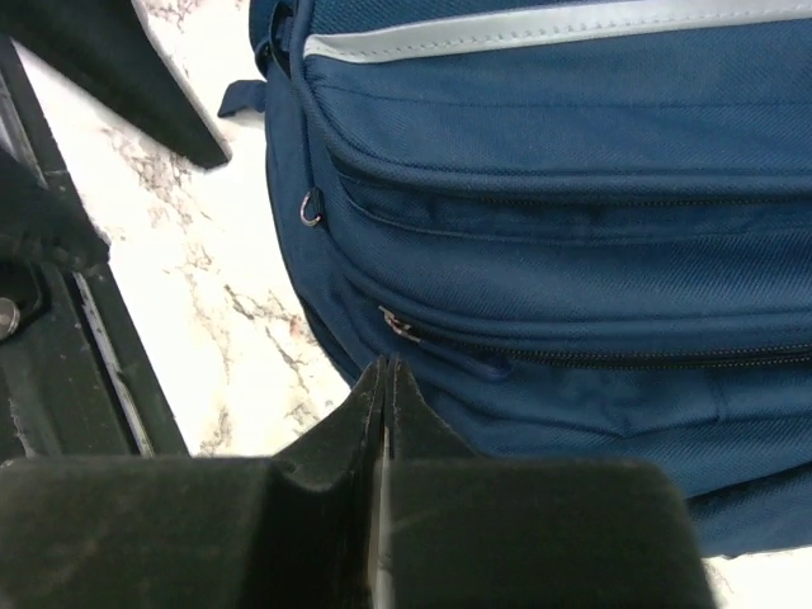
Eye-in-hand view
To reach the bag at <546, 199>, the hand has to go right.
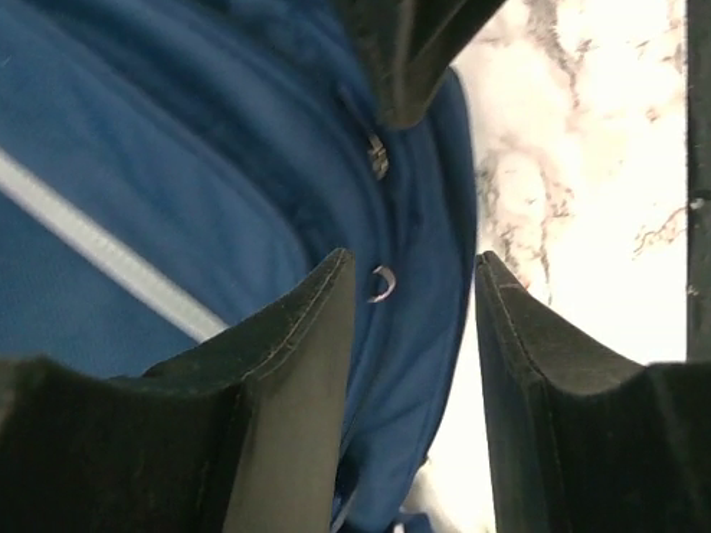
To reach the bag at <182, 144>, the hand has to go left.
